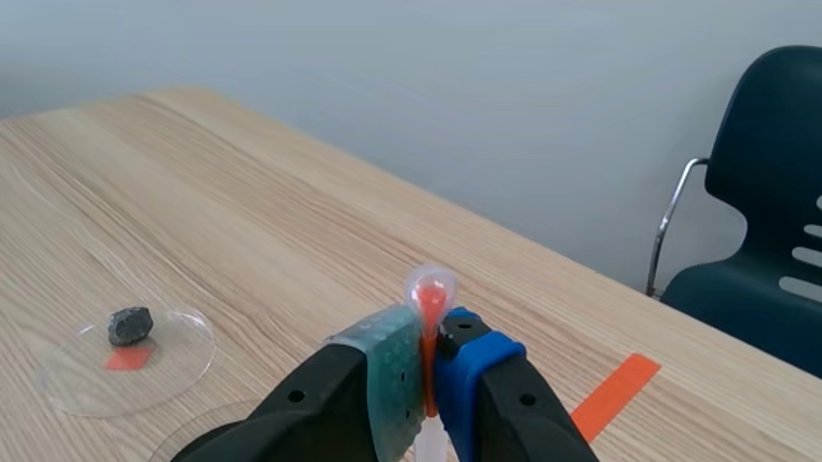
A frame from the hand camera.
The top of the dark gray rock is 0.9 in above the table.
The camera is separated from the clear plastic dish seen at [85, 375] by 13.0 in.
